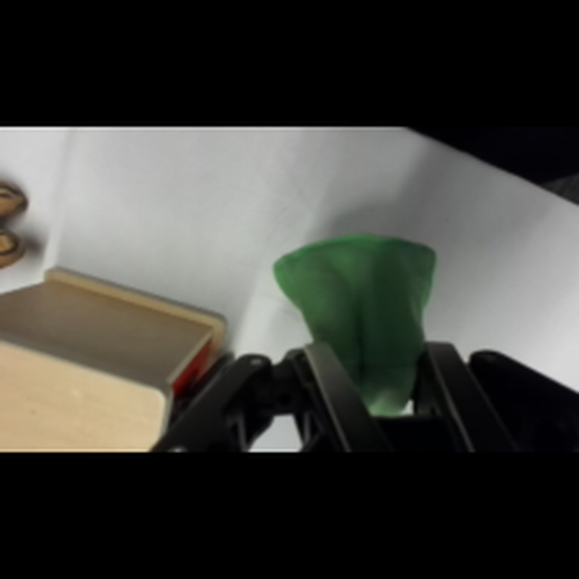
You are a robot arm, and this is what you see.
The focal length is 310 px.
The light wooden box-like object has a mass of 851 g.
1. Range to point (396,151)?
around 8.4 inches
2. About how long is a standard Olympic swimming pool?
A standard Olympic swimming pool is 50 metres long.
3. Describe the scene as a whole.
A dark gripper is at a flared green item above a pale surface. A light wooden box-like object with a red part sits to the left, and a small brown object with dark markings is at the left edge.
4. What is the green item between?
The green item is between the dark fingers of the gripper.
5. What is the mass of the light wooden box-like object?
851 g
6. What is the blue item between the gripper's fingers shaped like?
The item between the gripper's fingers is green, not blue, and it flares out like a fan.
